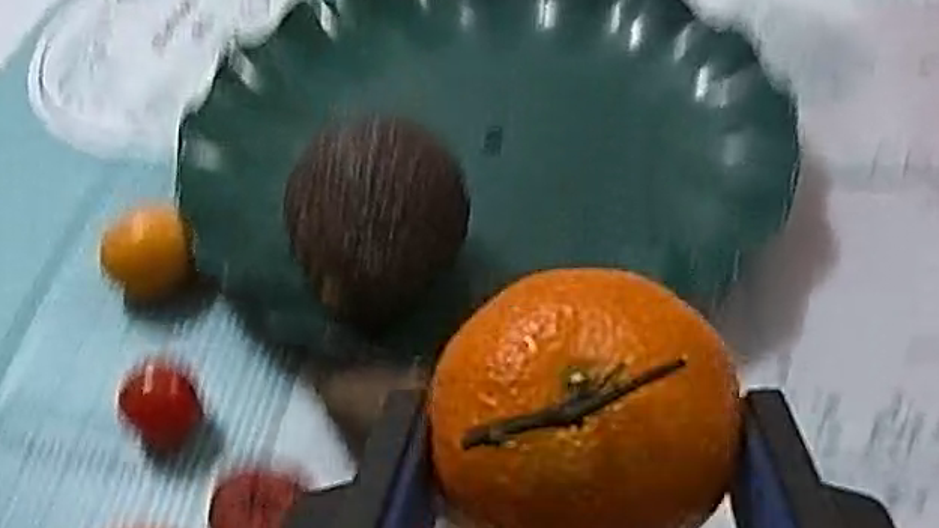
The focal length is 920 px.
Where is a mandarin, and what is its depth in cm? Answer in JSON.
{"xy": [585, 418], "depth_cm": 9.8}
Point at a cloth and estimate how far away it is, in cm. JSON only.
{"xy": [881, 267], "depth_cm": 33.0}
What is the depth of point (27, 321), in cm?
29.7
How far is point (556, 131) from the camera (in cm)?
37.5
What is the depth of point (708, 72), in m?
0.389
